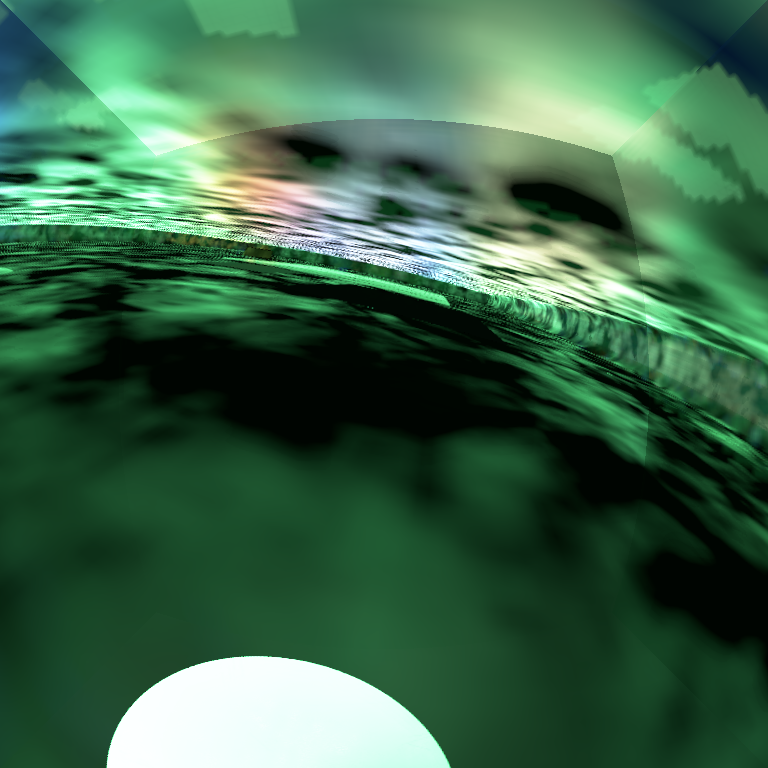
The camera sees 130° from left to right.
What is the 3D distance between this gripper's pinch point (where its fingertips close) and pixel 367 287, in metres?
0.220

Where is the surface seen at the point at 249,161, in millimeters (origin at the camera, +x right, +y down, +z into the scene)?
(-47, -78, 94)

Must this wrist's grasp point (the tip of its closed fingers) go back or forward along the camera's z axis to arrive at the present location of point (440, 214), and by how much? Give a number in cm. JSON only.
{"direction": "back", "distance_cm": 1.9}

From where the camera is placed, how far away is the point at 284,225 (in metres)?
0.332

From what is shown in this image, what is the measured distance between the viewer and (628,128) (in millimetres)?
28

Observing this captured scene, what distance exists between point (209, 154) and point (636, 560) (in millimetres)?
142

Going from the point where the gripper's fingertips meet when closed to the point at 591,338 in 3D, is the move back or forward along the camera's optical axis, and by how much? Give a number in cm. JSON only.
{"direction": "forward", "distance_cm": 27.1}

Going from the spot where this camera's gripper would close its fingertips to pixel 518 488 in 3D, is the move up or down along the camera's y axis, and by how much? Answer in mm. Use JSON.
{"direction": "down", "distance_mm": 17}

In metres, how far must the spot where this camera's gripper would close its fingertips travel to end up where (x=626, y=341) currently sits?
0.338

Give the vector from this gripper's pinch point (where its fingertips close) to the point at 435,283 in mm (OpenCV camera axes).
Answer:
(234, -457, 1343)

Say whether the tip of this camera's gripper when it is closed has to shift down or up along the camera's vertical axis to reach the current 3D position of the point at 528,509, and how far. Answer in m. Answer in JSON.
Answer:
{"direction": "down", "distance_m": 0.018}

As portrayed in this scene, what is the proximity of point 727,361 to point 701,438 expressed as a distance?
0.539 feet

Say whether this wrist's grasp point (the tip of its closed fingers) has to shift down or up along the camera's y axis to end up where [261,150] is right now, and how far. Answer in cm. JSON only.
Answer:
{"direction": "up", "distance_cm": 6.6}

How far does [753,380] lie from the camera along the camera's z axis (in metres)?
0.133

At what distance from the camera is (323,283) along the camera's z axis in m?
0.264

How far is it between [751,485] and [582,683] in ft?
0.324

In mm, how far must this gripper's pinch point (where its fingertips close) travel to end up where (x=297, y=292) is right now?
65

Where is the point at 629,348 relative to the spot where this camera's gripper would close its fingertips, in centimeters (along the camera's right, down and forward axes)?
(28.1, -3.6, 16.8)

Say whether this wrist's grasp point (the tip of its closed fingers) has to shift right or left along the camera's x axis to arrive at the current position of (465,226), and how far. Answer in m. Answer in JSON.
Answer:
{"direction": "right", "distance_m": 0.035}

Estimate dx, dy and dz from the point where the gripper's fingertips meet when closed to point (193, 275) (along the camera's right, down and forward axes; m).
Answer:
(-0.106, -0.054, 0.007)
